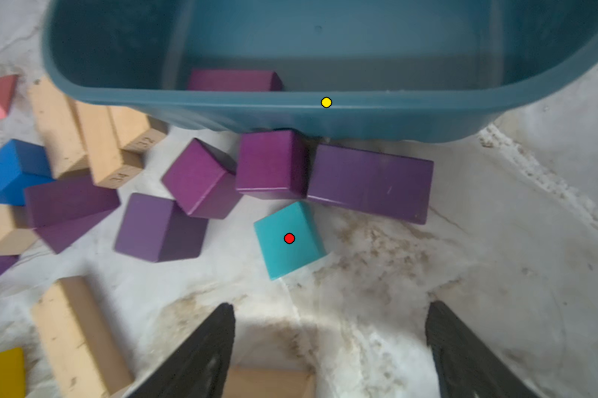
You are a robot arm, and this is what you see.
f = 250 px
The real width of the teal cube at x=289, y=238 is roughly 3.1 centimeters.
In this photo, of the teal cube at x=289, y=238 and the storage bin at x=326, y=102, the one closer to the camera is the storage bin.
